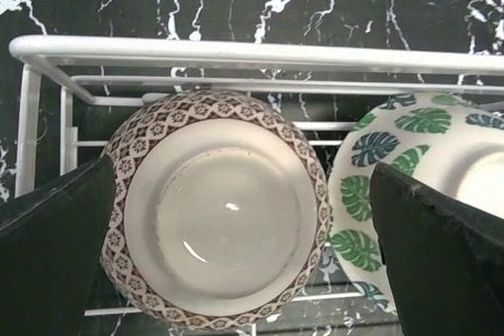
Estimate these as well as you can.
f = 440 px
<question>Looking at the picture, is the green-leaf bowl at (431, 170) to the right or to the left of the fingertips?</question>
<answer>Right.</answer>
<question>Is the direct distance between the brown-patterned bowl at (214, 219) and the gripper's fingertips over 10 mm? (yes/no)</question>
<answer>Yes.</answer>
